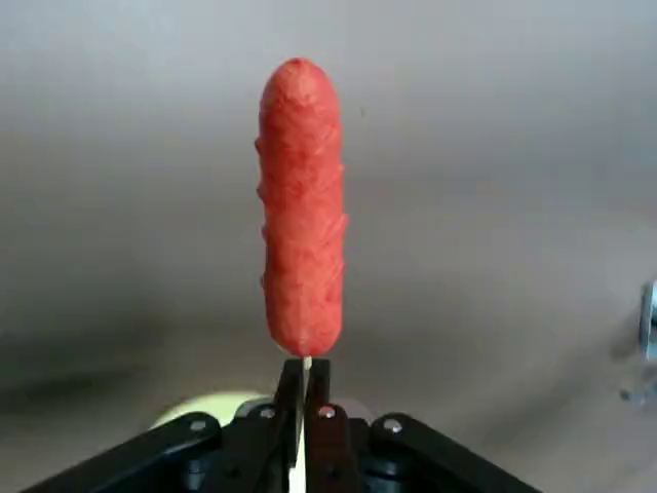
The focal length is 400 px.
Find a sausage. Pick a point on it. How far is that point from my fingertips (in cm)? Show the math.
Where the fingertips would meet: at (309, 381), depth ≈ 15.6 cm
Sausage: at (300, 141), depth ≈ 12.0 cm
Ahead = object depth − fingertip depth = 12.0 − 15.6 = -3.6 cm
Right of the fingertips ≈ -0.1 cm
Down from the fingertips ≈ -8.4 cm
Distance = √(ahead² + right² + down²) = √((-3.6)² + (-0.1)² + (-8.4)²) = 9.1 cm
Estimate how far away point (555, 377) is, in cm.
40.2
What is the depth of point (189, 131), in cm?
31.0
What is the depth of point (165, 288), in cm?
34.3
